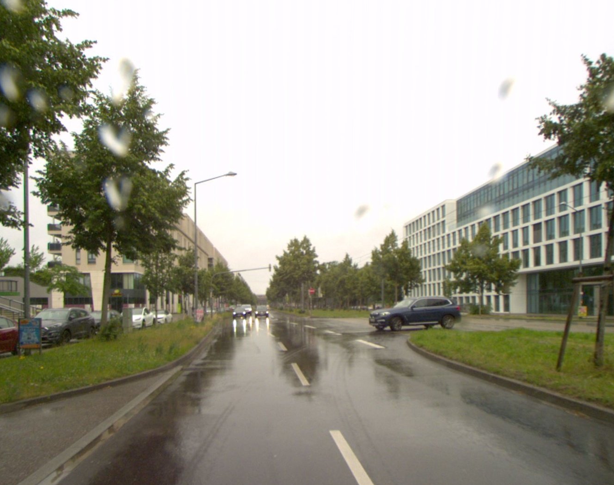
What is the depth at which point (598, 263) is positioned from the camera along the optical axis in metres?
53.4

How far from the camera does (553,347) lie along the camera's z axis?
1437 centimetres

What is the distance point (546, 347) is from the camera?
14.2m

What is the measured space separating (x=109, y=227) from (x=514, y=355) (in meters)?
14.9

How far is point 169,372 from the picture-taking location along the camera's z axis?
9752mm

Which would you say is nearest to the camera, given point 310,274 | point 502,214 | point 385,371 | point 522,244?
point 385,371

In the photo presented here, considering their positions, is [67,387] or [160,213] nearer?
[67,387]

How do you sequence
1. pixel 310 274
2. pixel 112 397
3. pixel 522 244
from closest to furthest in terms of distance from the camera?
pixel 112 397, pixel 310 274, pixel 522 244

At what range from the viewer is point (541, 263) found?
6479 centimetres

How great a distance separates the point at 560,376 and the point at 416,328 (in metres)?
13.9

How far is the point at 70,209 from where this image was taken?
51.3 feet

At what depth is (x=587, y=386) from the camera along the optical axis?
22.8ft

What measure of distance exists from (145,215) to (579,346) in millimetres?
15468

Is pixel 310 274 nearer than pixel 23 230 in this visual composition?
No

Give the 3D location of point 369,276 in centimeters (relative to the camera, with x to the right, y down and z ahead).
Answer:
(884, 534, 6285)

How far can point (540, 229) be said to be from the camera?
65.4 m

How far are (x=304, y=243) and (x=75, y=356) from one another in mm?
42975

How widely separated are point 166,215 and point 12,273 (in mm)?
59523

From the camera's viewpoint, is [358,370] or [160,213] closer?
[358,370]

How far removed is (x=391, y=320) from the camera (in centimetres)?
2073

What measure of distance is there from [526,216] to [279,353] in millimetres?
65423

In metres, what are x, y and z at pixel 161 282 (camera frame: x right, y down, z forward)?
(-9.04, 2.50, 25.36)

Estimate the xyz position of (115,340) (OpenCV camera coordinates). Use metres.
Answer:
(-7.57, 3.85, 15.67)
